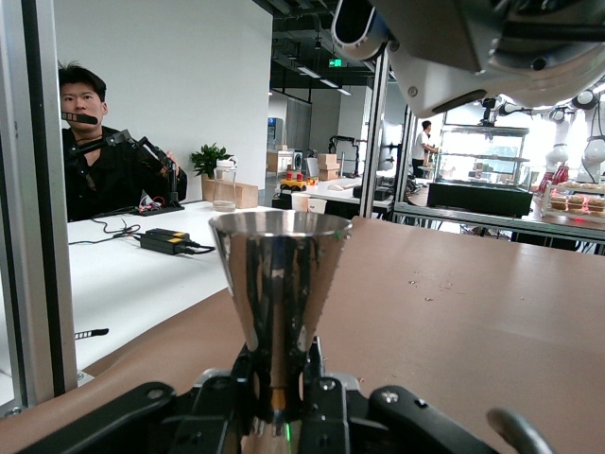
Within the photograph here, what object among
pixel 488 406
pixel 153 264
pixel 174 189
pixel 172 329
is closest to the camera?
pixel 488 406

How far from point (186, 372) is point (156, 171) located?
1117 millimetres

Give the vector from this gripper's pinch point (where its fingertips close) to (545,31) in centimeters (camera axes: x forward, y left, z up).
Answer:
(3.3, -14.1, 17.1)

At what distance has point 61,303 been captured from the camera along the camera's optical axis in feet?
1.099

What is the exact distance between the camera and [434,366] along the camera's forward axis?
0.475 meters

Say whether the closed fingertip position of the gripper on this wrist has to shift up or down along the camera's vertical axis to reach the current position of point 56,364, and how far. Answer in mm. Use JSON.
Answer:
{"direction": "down", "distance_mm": 63}

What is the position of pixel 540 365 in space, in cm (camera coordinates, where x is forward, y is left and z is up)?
(49.4, -32.0, -18.3)

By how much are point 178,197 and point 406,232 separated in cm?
85.5

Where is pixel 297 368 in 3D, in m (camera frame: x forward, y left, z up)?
(0.126, 0.003, -0.047)

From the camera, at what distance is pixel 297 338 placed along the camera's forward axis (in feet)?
0.393

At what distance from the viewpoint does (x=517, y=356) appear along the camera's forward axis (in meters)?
0.515

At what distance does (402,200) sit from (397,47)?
190.5 cm

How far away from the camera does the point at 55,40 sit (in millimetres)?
294

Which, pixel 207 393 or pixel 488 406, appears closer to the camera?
pixel 207 393

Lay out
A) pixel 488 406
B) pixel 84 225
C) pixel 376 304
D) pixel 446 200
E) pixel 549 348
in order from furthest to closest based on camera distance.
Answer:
pixel 446 200, pixel 84 225, pixel 376 304, pixel 549 348, pixel 488 406

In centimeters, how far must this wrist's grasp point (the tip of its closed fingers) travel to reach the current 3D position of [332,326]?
40.6

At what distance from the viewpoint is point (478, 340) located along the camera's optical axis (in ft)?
1.814

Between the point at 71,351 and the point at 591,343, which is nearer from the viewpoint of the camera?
the point at 71,351

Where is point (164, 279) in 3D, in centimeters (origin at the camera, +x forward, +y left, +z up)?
(71.2, 27.4, -9.4)

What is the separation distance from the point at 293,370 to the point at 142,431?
0.159 feet

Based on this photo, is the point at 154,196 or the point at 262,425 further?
the point at 154,196

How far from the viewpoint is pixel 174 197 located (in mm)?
1379

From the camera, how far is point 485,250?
1102mm

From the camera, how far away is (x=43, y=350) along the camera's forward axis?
1.077ft

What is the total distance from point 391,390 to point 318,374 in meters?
0.028

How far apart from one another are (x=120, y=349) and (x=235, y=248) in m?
0.436

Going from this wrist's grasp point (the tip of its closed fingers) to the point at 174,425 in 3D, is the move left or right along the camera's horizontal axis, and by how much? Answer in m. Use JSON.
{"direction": "left", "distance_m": 0.028}
